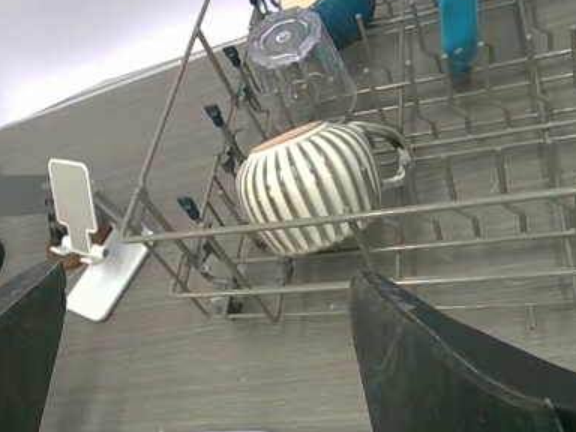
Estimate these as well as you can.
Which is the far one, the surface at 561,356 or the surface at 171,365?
That's the surface at 171,365.
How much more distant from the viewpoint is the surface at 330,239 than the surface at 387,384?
Estimated 283mm.
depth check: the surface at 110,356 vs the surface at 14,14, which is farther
I think the surface at 14,14.
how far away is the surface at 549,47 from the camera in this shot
The surface at 549,47 sits about 536mm away.
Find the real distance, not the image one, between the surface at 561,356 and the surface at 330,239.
Looks like 160mm.
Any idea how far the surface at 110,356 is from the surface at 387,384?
approx 463mm
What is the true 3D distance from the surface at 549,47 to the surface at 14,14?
About 681mm.
